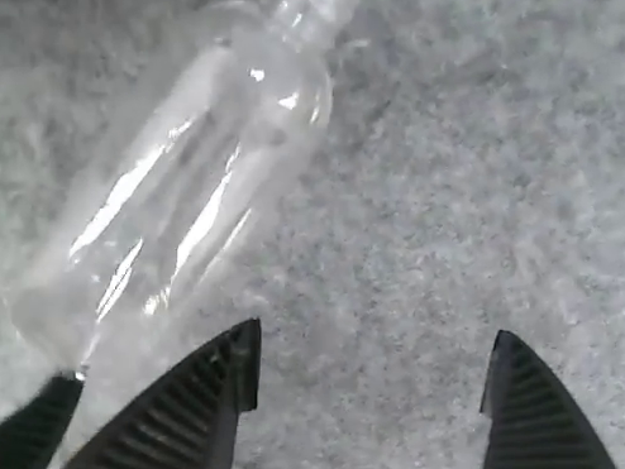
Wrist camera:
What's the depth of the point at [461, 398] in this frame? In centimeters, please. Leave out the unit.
18.5

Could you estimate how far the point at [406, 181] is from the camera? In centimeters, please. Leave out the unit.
16.2

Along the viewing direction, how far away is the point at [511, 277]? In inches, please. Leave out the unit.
6.7

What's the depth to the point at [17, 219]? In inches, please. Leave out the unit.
6.8

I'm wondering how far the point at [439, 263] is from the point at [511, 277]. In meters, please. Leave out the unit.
0.022

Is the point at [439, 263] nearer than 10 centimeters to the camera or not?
no

